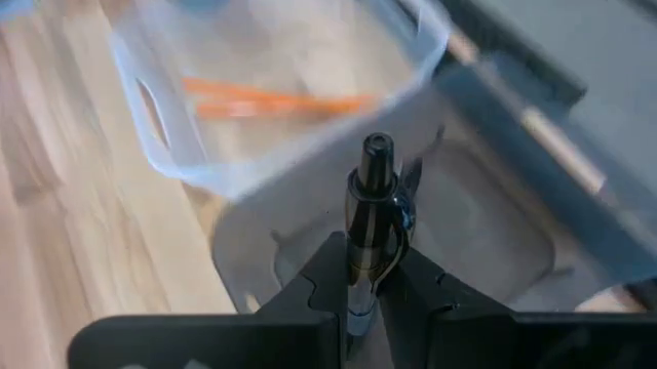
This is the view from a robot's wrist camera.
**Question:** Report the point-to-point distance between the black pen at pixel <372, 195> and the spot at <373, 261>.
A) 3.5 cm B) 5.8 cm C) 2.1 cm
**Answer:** C

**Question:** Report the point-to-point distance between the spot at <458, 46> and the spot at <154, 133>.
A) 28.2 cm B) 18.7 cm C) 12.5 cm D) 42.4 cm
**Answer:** A

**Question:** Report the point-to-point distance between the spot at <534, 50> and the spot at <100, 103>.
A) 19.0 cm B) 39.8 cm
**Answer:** B

